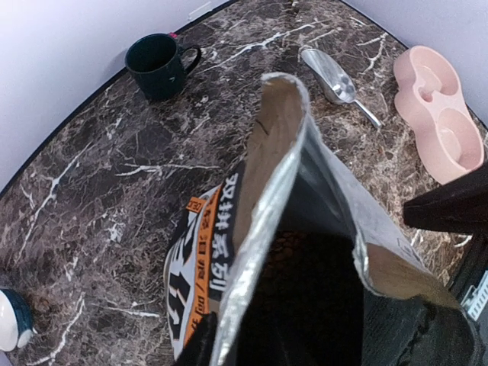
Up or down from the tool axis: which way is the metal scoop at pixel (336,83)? up
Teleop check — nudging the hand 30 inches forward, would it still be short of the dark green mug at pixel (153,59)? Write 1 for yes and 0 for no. 0
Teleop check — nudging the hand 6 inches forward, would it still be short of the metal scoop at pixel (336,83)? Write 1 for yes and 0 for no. 1
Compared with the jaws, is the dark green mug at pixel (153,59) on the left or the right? left
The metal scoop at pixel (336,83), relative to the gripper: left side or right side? right
